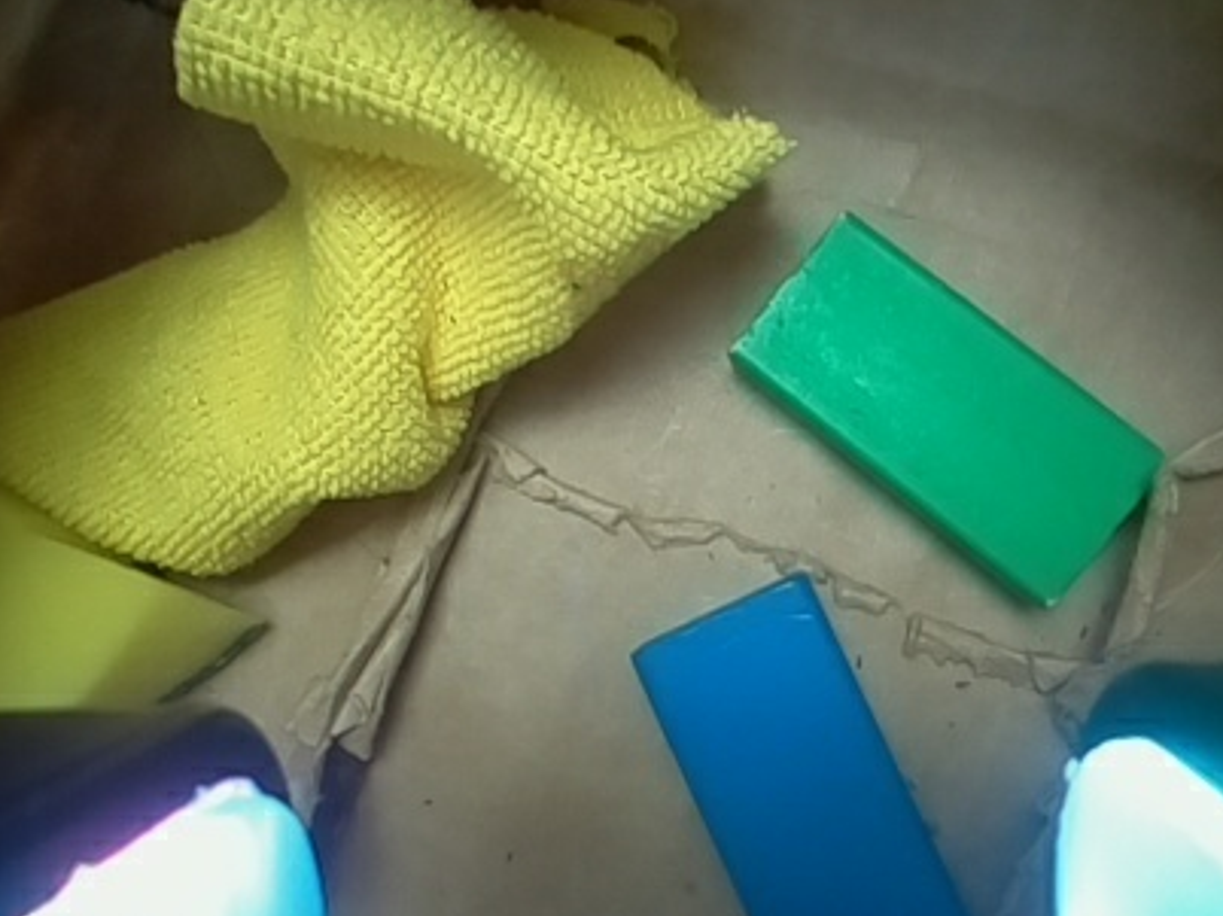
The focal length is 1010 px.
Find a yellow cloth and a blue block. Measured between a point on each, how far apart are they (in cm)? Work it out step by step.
Yellow cloth: at (342, 281), depth ≈ 13.7 cm
Blue block: at (801, 795), depth ≈ 14.6 cm
Difference across the image ≈ 9.8 cm
Depth difference = 14.6 − 13.7 = 0.9 cm
Straight-line distance = √(difference across the image² + depth difference²) = √(9.8² + 0.9²) = 9.8 cm
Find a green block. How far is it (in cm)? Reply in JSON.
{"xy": [935, 406], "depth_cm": 14.7}
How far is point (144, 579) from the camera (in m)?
0.14
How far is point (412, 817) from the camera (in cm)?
16.4
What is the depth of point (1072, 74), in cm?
15.0
